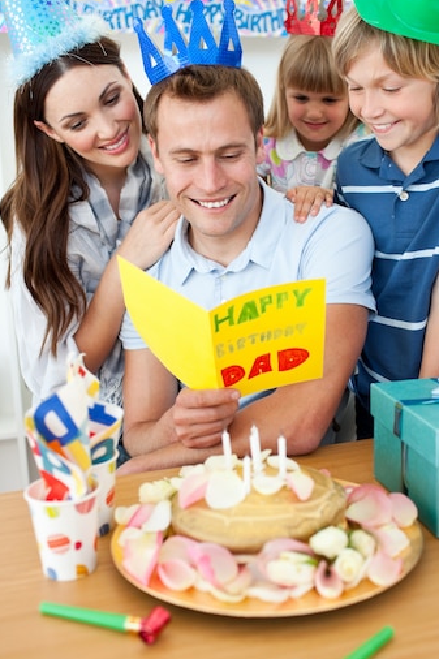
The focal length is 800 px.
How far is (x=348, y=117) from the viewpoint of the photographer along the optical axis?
2.10 meters

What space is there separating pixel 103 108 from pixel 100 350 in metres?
0.48

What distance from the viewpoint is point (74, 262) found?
63.8 inches

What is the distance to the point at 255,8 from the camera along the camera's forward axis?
248 cm

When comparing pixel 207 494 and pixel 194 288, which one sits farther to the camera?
pixel 194 288

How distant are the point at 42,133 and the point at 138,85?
120 centimetres

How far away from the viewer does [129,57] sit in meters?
2.71

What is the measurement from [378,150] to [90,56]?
589 mm

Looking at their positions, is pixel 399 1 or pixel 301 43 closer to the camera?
pixel 399 1

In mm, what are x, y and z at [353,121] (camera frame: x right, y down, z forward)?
(355, -550, 2098)

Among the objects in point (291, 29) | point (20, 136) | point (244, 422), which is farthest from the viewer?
point (291, 29)

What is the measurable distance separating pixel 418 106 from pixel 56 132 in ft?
2.31

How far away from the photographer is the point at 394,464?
1.04 metres

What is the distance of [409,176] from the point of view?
1.44 metres

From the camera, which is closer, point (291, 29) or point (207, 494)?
point (207, 494)

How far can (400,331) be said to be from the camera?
58.5 inches

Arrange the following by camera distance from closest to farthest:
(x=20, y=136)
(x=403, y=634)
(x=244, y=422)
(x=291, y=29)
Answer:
(x=403, y=634), (x=244, y=422), (x=20, y=136), (x=291, y=29)

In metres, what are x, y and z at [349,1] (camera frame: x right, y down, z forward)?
(0.42, -1.07, 2.58)

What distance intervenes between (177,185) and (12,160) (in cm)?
128

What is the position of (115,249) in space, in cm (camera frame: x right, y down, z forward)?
(-22, -17, 169)

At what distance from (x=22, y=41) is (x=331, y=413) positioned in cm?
96

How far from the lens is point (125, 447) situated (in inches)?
57.7

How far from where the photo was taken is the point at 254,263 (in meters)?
1.44
